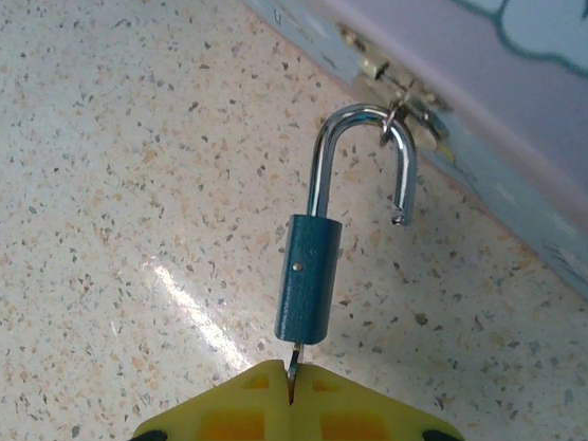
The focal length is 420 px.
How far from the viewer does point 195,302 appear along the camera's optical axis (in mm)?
144

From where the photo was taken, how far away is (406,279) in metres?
0.124

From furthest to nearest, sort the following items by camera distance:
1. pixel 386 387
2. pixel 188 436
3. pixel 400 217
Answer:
pixel 386 387
pixel 400 217
pixel 188 436

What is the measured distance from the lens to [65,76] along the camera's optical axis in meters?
0.165

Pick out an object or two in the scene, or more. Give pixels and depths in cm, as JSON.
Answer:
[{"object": "padlock", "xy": [307, 280], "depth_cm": 8.0}, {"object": "key", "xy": [293, 361], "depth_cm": 8.7}, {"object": "counter", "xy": [74, 184], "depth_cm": 16.1}]

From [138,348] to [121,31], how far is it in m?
0.120

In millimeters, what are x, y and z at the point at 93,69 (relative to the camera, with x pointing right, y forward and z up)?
(-78, 161, 59)

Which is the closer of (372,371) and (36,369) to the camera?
(372,371)

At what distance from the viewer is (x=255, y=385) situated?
79mm

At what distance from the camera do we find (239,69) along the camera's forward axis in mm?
143

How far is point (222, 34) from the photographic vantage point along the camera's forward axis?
146 mm

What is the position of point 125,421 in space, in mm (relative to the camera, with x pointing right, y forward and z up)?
(-63, 149, -75)

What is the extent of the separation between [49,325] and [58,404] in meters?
0.031

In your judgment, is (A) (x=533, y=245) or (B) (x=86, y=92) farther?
(B) (x=86, y=92)

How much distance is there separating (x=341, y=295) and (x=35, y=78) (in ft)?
0.500

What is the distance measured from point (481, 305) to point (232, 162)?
90mm

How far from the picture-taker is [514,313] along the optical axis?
11.5 cm

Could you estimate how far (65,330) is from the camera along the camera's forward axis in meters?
0.159
